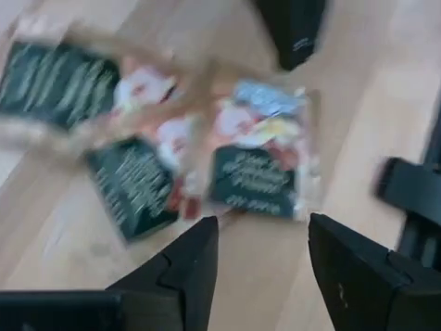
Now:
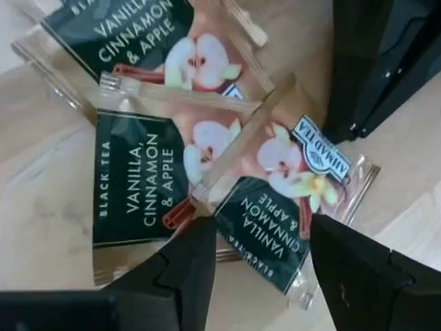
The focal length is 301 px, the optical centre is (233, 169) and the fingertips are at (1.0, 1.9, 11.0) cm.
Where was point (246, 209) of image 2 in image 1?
[229, 171]
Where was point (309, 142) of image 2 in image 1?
[252, 97]
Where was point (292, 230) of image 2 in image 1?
[274, 169]
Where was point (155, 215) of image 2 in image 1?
[159, 203]
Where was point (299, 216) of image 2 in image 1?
[274, 155]
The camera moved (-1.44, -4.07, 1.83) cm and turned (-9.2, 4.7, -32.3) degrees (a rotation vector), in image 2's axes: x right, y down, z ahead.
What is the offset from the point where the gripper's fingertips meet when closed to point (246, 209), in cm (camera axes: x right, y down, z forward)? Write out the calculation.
In image 1: (229, 171)
Lens distortion: small
With the camera's turn undone = (229, 171) rotated by (9.2, -4.7, 32.3) degrees = (218, 115)
Disparity in y = 115 - 209 = -94 px
Pixels from centre = 115 - 169 = -54 px
Depth = (focal length * move down - pixels from centre * move ahead) / disparity = (301 * (-4.07) - (-54) * 1.83) / (-94) = (-1225.07 - (-98.82)) / (-94) = -1126.25 / (-94) = 12.0 cm
Right of the camera = (x - centre x) * depth / focal length = (246 - 233) * 12.0 / 301 = 0.5 cm
Down from the camera = (y - centre y) * depth / focal length = (209 - 169) * 12.0 / 301 = 1.6 cm
From the fingertips = (right, down, depth) - fingertips = (0.5, 1.6, 12.0) - (1.0, 1.9, 11.0) = (-0.5, -0.3, 1.0) cm
Between the fingers? maybe
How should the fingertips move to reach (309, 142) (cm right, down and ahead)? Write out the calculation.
In image 1: (252, 97)
Lens distortion: small
With the camera's turn undone = (252, 97) rotated by (9.2, -4.7, 32.3) degrees = (279, 63)
Disparity in y = 63 - 142 = -79 px
Pixels from centre = 63 - 169 = -106 px
Depth = (focal length * move down - pixels from centre * move ahead) / disparity = (301 * (-4.07) - (-106) * 1.83) / (-79) = (-1225.07 - (-193.98)) / (-79) = -1031.09 / (-79) = 13.1 cm
Right of the camera = (x - centre x) * depth / focal length = (309 - 233) * 13.1 / 301 = 3.3 cm
Down from the camera = (y - centre y) * depth / focal length = (142 - 169) * 13.1 / 301 = -1.2 cm
From the fingertips = (right, down, depth) - fingertips = (3.3, -1.2, 13.1) - (1.0, 1.9, 11.0) = (2.3, -3.1, 2.1) cm
Between the fingers? no
